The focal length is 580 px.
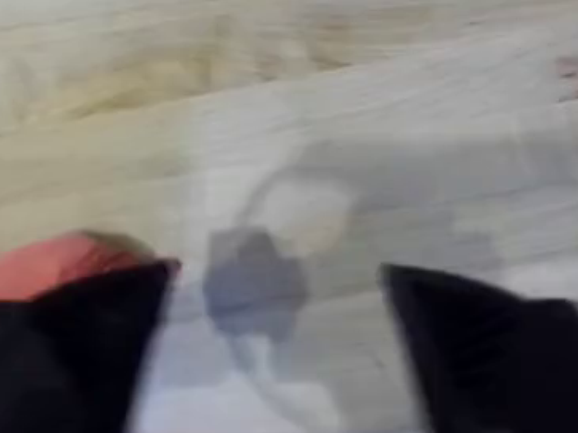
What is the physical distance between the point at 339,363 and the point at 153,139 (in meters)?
0.177

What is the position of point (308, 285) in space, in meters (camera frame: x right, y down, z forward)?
(0.011, 0.042, 0.352)

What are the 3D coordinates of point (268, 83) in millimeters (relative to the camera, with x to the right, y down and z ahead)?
(-13, -81, 354)

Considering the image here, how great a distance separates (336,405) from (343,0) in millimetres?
244

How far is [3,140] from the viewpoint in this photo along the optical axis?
14.09 inches

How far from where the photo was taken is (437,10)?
35.3 centimetres

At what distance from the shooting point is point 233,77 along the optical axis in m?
0.355

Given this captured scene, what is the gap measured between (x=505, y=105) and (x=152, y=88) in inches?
8.38

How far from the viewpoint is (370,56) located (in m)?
0.353

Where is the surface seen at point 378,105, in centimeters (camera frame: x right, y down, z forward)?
(5.3, -6.6, 35.3)

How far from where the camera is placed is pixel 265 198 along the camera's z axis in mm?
353

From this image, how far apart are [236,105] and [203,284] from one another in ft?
0.363

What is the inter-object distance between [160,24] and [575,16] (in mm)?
248

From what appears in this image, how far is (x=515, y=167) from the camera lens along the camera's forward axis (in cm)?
35.0

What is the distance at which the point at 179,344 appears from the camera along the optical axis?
1.158 feet

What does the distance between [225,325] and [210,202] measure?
0.247 ft

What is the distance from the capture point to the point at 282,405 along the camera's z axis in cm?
35.1

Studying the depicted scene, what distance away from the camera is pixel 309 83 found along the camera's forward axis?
0.354 m
